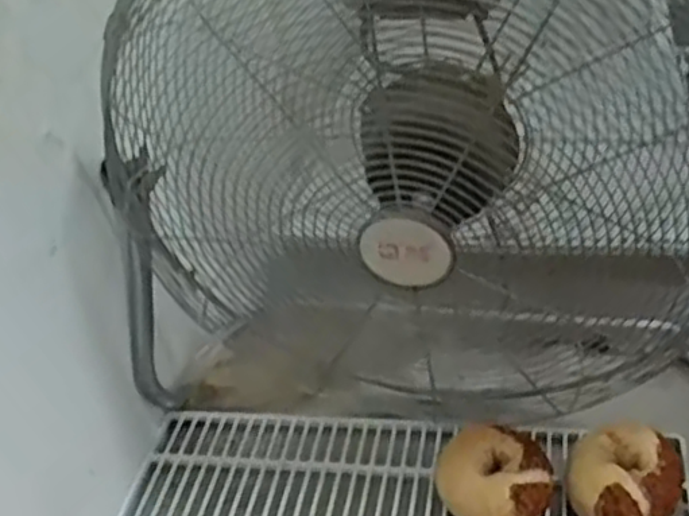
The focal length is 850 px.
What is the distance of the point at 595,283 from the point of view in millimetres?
1045

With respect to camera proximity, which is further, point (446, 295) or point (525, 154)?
point (446, 295)

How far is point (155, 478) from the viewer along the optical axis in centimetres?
88.2

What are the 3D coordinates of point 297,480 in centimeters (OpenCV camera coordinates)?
(-4.6, 22.4, 85.8)

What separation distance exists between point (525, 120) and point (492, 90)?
37mm

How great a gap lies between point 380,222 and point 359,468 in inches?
12.41

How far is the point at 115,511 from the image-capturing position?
83.3cm

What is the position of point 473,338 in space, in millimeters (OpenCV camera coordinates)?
(146, 91, 945)

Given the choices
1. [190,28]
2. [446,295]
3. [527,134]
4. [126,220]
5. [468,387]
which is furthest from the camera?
[446,295]

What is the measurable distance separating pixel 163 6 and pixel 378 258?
0.245m

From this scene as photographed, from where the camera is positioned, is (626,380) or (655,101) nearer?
(655,101)

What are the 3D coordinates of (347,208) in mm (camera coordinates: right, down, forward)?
(3, -38, 656)

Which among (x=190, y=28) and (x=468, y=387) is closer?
(x=190, y=28)

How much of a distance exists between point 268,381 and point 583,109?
1.454ft

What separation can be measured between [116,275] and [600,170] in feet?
1.506

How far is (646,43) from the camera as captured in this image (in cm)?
63.8

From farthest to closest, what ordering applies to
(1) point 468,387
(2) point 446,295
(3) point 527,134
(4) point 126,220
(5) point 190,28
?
(2) point 446,295 > (1) point 468,387 > (4) point 126,220 > (3) point 527,134 > (5) point 190,28

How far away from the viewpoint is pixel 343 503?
82.9cm

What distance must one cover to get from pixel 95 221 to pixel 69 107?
108 mm

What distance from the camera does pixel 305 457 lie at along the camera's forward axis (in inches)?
34.42

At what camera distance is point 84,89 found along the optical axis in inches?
29.68

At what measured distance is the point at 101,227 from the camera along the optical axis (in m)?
0.802

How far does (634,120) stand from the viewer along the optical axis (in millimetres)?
698
